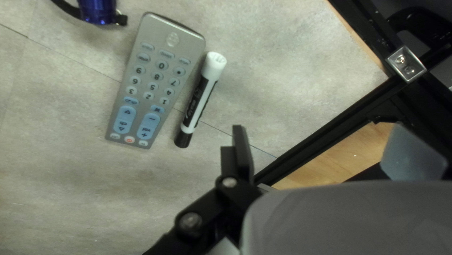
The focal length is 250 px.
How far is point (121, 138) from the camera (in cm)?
26.7
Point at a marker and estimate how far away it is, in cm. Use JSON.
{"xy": [215, 61], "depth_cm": 21.6}
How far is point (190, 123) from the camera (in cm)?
26.5
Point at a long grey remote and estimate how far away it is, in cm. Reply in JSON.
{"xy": [168, 45], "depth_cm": 18.9}
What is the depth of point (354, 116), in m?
0.28
